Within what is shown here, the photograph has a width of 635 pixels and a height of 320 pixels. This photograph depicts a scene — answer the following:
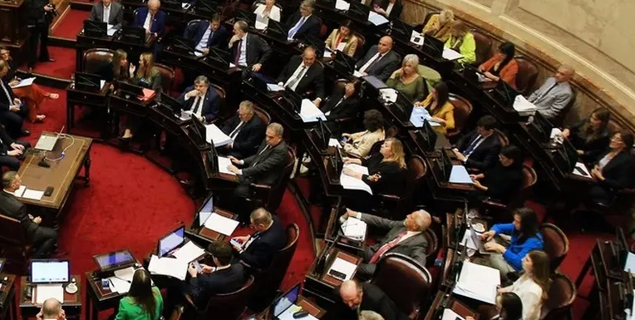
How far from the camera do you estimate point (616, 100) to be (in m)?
10.5

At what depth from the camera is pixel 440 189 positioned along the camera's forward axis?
28.6ft

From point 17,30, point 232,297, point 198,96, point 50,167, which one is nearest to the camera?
point 232,297

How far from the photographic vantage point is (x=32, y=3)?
11.6 m

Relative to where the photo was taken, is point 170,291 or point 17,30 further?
point 17,30

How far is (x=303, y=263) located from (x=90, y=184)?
124 inches

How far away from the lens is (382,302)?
261 inches

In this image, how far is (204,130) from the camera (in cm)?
932

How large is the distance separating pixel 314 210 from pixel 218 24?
12.6 feet

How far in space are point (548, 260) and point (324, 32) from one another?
782 centimetres

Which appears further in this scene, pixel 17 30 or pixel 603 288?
pixel 17 30

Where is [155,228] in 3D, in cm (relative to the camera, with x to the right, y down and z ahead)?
(-204, 86, 884)

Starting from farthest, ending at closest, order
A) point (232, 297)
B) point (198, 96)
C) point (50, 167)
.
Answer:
1. point (198, 96)
2. point (50, 167)
3. point (232, 297)

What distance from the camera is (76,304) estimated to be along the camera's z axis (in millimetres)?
6369

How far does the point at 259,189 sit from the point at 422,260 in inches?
89.1

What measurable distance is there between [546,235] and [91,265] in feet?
16.5

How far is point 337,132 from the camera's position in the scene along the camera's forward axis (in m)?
9.57

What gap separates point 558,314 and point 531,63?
557cm

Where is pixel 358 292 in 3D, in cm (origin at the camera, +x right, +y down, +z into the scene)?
(36, 121, 667)

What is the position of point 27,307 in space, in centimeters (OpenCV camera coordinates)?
(-265, 135, 624)

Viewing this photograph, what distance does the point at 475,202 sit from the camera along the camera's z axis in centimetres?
880

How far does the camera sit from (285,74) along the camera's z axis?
1106cm

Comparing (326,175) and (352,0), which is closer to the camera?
(326,175)
